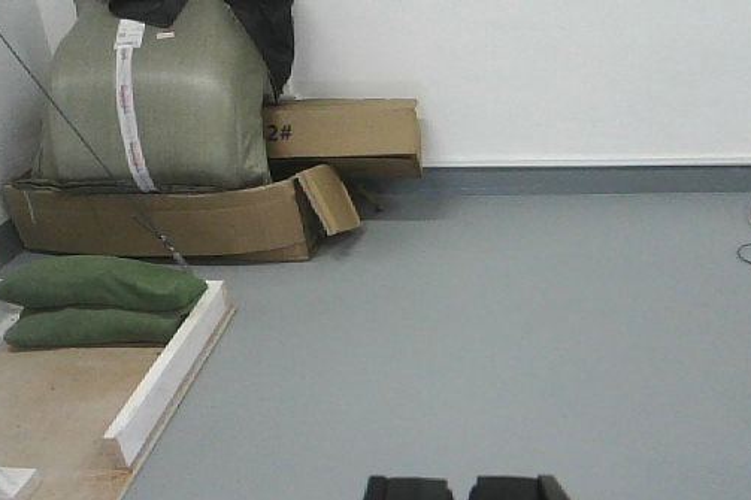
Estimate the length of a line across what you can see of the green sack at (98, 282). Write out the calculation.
True size: about 12.1 cm
Endpoints: (98, 305), (99, 257)
Apparent size = sqrt((99 - 98)^2 + (305 - 257)^2) = 48 px
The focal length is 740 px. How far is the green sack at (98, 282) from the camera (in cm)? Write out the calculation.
Distance from the camera = focal length * true size / apparent size = 740 * 12.1 / 48 = 186.5 cm
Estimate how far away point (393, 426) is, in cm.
158.9
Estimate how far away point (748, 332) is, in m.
1.892
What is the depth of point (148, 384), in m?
1.584
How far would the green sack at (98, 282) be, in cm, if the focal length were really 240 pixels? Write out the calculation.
Distance from the camera = focal length * true size / apparent size = 240 * 12.1 / 48 = 60.5 cm
